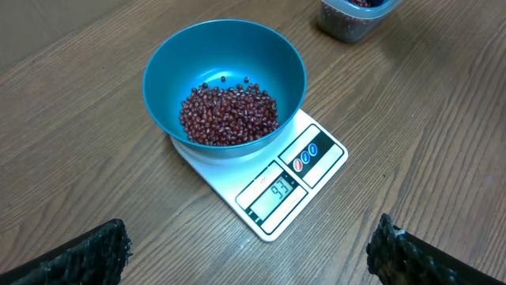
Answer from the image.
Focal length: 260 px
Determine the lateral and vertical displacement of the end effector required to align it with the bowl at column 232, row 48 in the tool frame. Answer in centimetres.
2.7 cm to the left, 3.6 cm up
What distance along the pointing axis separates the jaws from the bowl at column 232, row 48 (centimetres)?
27.4 cm
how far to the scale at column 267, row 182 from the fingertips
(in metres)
0.203 m
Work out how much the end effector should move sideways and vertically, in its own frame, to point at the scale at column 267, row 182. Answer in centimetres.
1.6 cm to the right, 9.9 cm down
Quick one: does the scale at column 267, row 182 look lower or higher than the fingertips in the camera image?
higher
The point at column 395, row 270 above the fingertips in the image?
no
